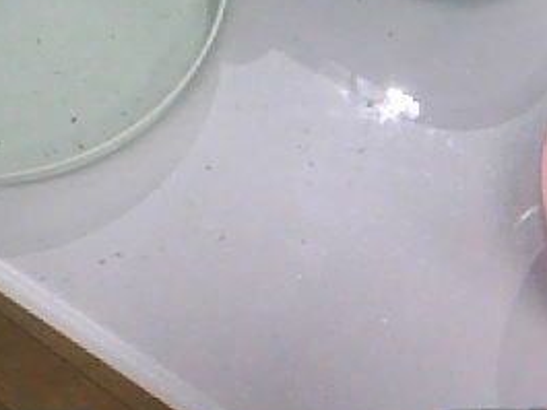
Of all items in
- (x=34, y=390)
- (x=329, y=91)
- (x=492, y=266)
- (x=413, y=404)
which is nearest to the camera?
(x=413, y=404)

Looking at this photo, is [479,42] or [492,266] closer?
[492,266]

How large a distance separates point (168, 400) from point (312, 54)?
0.507 ft

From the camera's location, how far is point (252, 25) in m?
0.425

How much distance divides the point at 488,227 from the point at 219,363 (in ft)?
0.369

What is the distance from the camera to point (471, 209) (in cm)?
38.5

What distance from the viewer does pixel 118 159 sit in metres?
0.398

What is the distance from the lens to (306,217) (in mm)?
385

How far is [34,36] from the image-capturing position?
0.421 meters

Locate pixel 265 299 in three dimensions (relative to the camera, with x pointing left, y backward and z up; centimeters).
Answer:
(0.3, -37.0, -3.5)

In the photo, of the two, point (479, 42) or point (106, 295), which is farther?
point (479, 42)

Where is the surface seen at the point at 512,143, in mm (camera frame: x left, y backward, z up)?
(-93, -398, 24)

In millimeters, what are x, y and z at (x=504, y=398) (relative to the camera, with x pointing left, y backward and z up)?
(-79, -352, -67)

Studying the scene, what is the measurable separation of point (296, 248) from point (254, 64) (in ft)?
0.276

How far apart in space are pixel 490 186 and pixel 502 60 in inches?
2.30

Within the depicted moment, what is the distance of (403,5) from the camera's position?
428mm

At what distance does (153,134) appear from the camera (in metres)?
0.402

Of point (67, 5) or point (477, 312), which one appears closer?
point (477, 312)

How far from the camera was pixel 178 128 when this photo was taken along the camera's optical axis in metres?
0.403

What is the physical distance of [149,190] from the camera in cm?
39.1

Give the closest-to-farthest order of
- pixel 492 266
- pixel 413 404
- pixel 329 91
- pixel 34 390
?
pixel 413 404, pixel 492 266, pixel 329 91, pixel 34 390

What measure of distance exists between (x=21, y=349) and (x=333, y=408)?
36.11 inches

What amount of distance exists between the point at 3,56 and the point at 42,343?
83.9 cm
